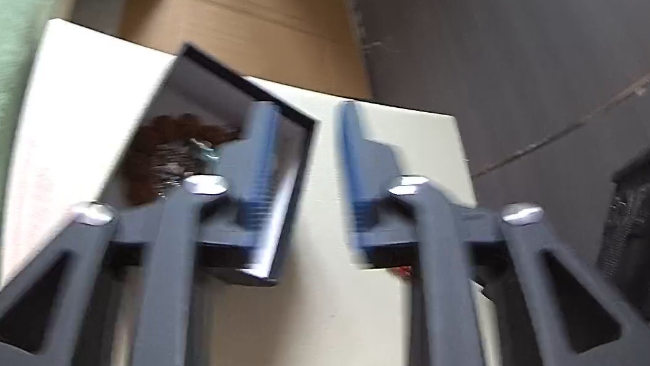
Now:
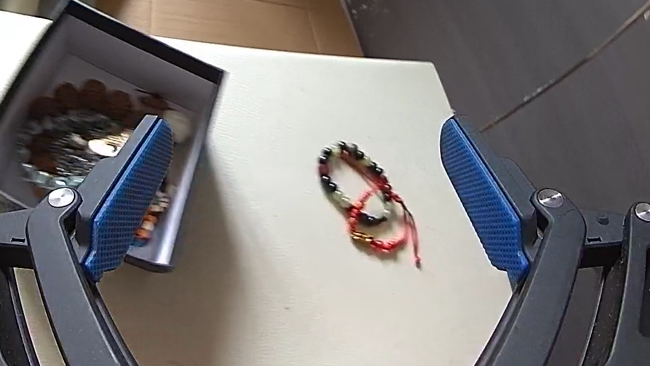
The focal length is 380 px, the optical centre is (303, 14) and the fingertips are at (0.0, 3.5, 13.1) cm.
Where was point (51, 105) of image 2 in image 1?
[153, 134]
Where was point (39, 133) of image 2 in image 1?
[141, 159]
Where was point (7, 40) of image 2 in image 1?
[97, 60]
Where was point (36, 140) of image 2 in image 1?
[137, 166]
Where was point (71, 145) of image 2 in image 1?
[167, 170]
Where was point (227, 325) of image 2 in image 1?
[286, 329]
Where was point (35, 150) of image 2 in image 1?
[133, 176]
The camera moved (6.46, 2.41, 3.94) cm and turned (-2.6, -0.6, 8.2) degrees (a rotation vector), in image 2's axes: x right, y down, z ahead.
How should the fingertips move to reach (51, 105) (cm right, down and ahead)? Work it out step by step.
In image 1: (153, 134)
Lens distortion: too large to triangulate
Depth ≈ 17.8 cm
Right of the camera ≈ -14.4 cm
Down from the camera ≈ 5.2 cm
Offset = (right, down, depth) - fingertips = (-14.4, 5.2, 17.8) - (0.0, 3.5, 13.1) = (-14.4, 1.7, 4.7) cm
If I closed now, would that point be between the fingertips? no
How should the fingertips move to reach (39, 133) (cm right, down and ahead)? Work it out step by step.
In image 1: (141, 159)
Lens distortion: too large to triangulate
Depth ≈ 15.7 cm
Right of the camera ≈ -13.9 cm
Down from the camera ≈ 6.3 cm
Offset = (right, down, depth) - fingertips = (-13.9, 6.3, 15.7) - (0.0, 3.5, 13.1) = (-13.9, 2.8, 2.6) cm
If I closed now, would that point be between the fingertips? no
